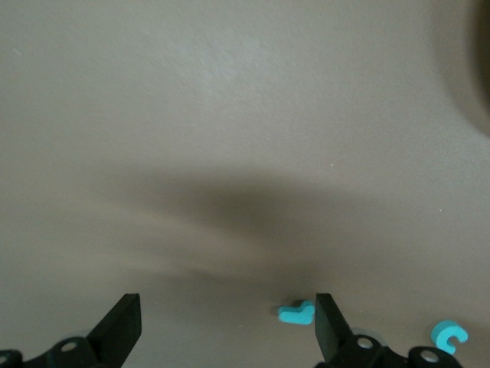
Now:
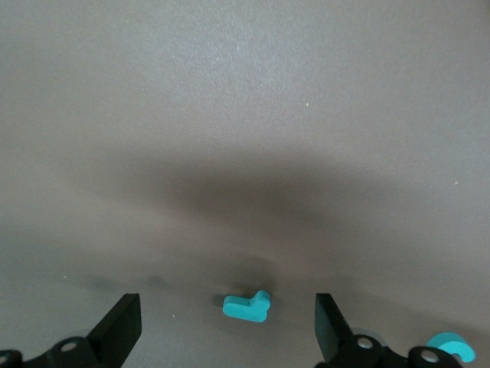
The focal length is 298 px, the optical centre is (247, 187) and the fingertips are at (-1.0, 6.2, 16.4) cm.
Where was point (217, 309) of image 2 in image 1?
[273, 317]
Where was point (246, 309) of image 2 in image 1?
[296, 315]
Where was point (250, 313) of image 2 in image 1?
[299, 318]
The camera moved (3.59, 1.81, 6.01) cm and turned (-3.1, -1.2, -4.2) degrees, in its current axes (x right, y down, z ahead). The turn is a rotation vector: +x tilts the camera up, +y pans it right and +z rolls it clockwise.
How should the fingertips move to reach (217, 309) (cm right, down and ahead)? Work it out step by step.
In image 1: (273, 317)
Lens distortion: small
With the camera's turn undone = (273, 317) rotated by (3.1, 1.2, 4.2) degrees = (270, 300)
Disparity in x = 270 - 217 = 53 px
Pixels from centre = 270 - 247 = 23 px
Depth = (focal length * move right - pixels from centre * move ahead) / disparity = (298 * 3.59 - 23 * 6.01) / 53 = (1069.82 - 138.23) / 53 = 931.59 / 53 = 17.6 cm
Right of the camera = (x - centre x) * depth / focal length = (217 - 247) * 17.6 / 298 = -1.8 cm
Down from the camera = (y - centre y) * depth / focal length = (309 - 187) * 17.6 / 298 = 7.2 cm
From the fingertips = (right, down, depth) - fingertips = (-1.8, 7.2, 17.6) - (-1.0, 6.2, 16.4) = (-0.8, 1.0, 1.2) cm
Would closing now pinch that exact spot? maybe
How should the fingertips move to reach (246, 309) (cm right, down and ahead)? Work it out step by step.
In image 1: (296, 315)
Lens distortion: small
With the camera's turn undone = (296, 315) rotated by (3.1, 1.2, 4.2) degrees = (293, 300)
Disparity in x = 293 - 246 = 47 px
Pixels from centre = 293 - 247 = 46 px
Depth = (focal length * move right - pixels from centre * move ahead) / disparity = (298 * 3.59 - 46 * 6.01) / 47 = (1069.82 - 276.46) / 47 = 793.36 / 47 = 16.9 cm
Right of the camera = (x - centre x) * depth / focal length = (246 - 247) * 16.9 / 298 = -0.1 cm
Down from the camera = (y - centre y) * depth / focal length = (309 - 187) * 16.9 / 298 = 6.9 cm
From the fingertips = (right, down, depth) - fingertips = (-0.1, 6.9, 16.9) - (-1.0, 6.2, 16.4) = (0.9, 0.7, 0.5) cm
Would closing now pinch that exact spot? yes
